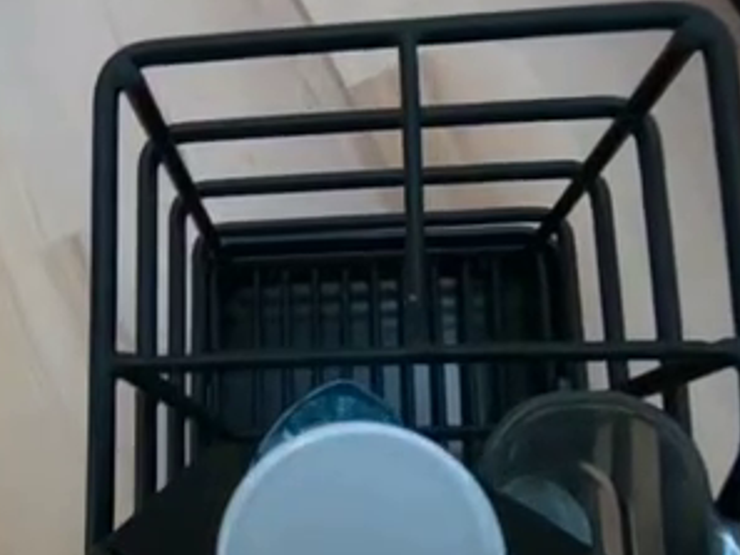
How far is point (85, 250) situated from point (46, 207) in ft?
0.052

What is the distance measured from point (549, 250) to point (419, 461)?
12.9 cm

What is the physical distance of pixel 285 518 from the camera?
63mm

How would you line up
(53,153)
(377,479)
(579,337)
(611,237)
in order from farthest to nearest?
(53,153) > (579,337) > (611,237) > (377,479)

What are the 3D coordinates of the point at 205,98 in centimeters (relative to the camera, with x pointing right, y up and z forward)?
(-4.3, 4.6, 20.8)

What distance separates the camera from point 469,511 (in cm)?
6.4

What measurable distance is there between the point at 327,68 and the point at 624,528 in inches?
5.60

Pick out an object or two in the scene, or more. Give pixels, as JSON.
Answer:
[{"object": "black wire caddy", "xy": [417, 46]}]

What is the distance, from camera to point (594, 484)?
4.30 inches

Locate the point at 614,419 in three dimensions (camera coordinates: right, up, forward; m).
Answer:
(0.031, -0.019, 0.111)

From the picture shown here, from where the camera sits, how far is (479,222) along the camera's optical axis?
0.599 ft

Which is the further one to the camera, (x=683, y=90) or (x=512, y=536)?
(x=683, y=90)

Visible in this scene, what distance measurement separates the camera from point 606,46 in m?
0.217

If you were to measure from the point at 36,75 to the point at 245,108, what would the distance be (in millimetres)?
57

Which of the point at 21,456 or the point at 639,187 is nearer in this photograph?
the point at 21,456

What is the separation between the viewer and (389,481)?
0.064m

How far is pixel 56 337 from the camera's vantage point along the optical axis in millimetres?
189

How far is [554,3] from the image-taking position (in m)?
0.220
